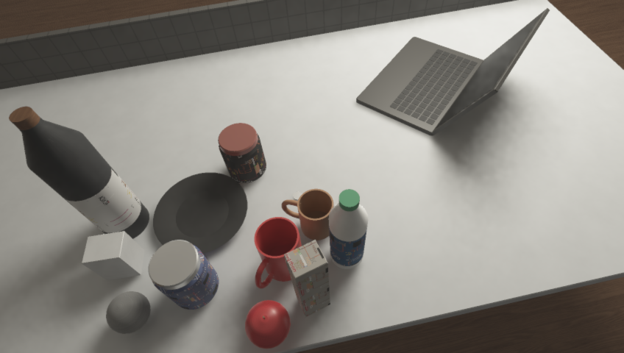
Query: What depth does the camera see the mug at pixel (x=275, y=243) at? [millimetres] Roughly is fine.
Result: Around 684 mm
Query: What distance is the spot at pixel (x=345, y=106) from the camera at? [millimetres] Roughly is fine.
Result: Around 907 mm
Query: Please report the distance between the lens and the bottle at pixel (x=347, y=230). [millimetres] Roughly is fine.
Result: Around 549 mm
Query: What is the distance between the laptop at pixel (x=441, y=81) and the bottle at pixel (x=347, y=230), measured point to point? [millimetres] Roughly is fine.
Result: Around 561 mm
Query: which is nearer, the ball at pixel (x=128, y=312) or the laptop at pixel (x=441, y=81)
Result: The ball
Query: How far is the spot at pixel (x=95, y=252) from me, looking through this camera? [millimetres] Roughly is fine.
Result: Around 622 mm
Query: How far is the spot at pixel (x=251, y=70) from me, looking through this camera? [millimetres] Roughly is fine.
Result: Around 1007 mm
Query: Which sits closer to the camera, the spot at pixel (x=114, y=165) or the spot at pixel (x=335, y=261), in this frame?
Result: The spot at pixel (x=335, y=261)
